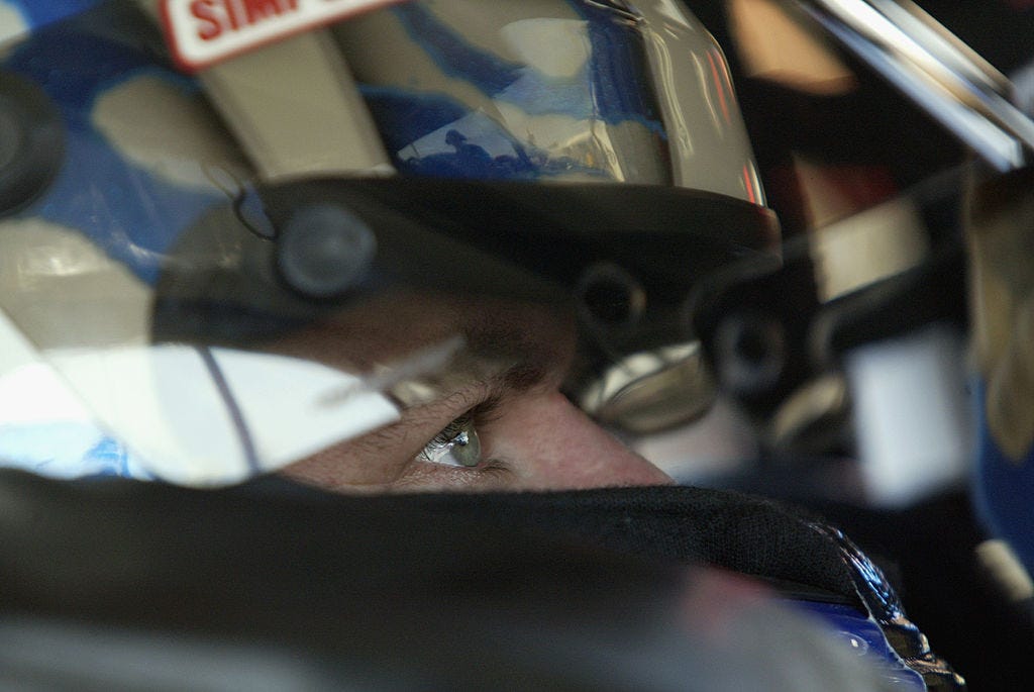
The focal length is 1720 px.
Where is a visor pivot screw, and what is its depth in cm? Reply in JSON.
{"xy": [324, 252], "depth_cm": 40.8}
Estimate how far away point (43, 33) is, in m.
0.389
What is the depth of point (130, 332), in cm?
38.1
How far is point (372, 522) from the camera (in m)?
0.275
